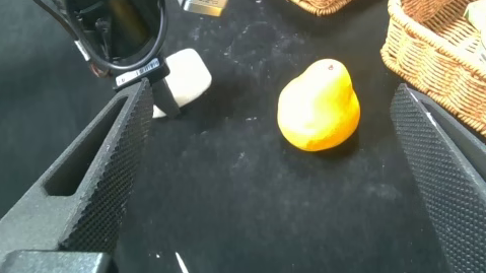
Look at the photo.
the pear - width = 0.070 metres.
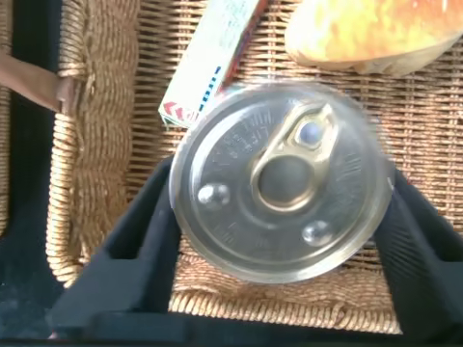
the can - width = 0.065 metres.
